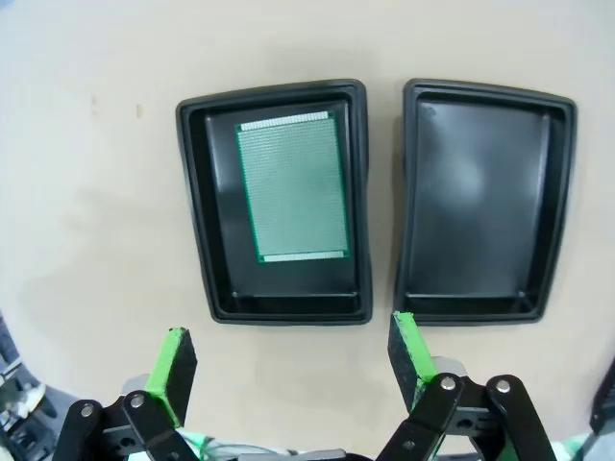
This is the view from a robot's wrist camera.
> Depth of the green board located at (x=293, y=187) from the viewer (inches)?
about 10.8 in
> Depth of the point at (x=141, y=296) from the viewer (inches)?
about 13.3 in
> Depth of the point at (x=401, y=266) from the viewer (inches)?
about 10.1 in
